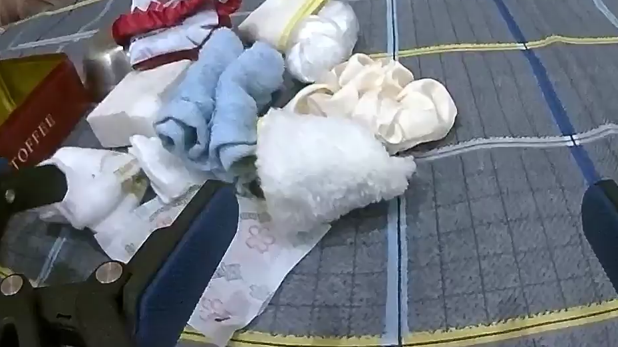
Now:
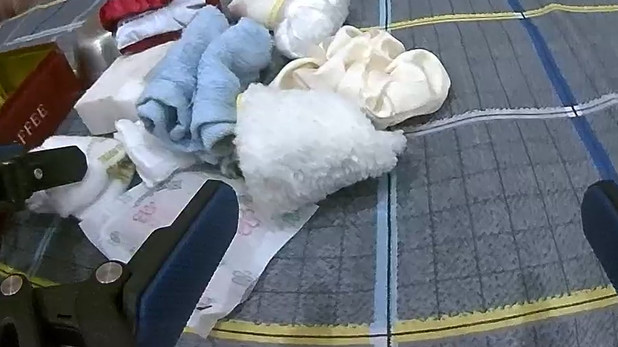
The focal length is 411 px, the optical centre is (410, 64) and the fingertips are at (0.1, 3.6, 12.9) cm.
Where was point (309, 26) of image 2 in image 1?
[321, 52]
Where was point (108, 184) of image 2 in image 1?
[122, 197]
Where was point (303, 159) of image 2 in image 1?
[321, 182]
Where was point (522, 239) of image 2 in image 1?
[523, 259]
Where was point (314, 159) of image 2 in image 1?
[332, 182]
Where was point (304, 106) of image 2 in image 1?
[323, 132]
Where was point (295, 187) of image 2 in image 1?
[313, 208]
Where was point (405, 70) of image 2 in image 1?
[415, 99]
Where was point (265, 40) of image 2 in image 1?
[278, 63]
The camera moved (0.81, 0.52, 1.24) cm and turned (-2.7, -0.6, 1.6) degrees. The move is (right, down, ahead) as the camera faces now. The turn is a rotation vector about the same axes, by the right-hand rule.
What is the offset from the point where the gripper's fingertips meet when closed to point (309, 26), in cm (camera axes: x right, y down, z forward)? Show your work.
Same point in image 1: (321, 52)
Lens distortion: small
Without the rotation = (321, 52) rotated by (2.7, 0.6, -1.6) degrees = (325, 35)
Disparity in x = 325 − 309 = 16 px
Pixels from centre = 325 − 410 = -85 px
Depth = (focal length × move right − pixels from centre × move ahead) ÷ disparity = (411 × 0.81 − (-85) × 1.24) ÷ 16 = (332.91 − (-105.4)) ÷ 16 = 438.31 ÷ 16 = 27.4 cm
Right of the camera ≈ -6.9 cm
Down from the camera ≈ -2.6 cm
From the fingertips = (right, down, depth) − fingertips = (-6.9, -2.6, 27.4) − (0.1, 3.6, 12.9) = (-7.0, -6.2, 14.5) cm
Between the fingers? no
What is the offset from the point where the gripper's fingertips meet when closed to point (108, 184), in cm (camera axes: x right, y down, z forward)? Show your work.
Same point in image 1: (122, 197)
Lens distortion: too large to triangulate
Estimated depth ≈ 17.2 cm
Right of the camera ≈ -16.5 cm
Down from the camera ≈ 6.6 cm
From the fingertips = (right, down, depth) − fingertips = (-16.5, 6.6, 17.2) − (0.1, 3.6, 12.9) = (-16.6, 3.0, 4.3) cm
Between the fingers? no
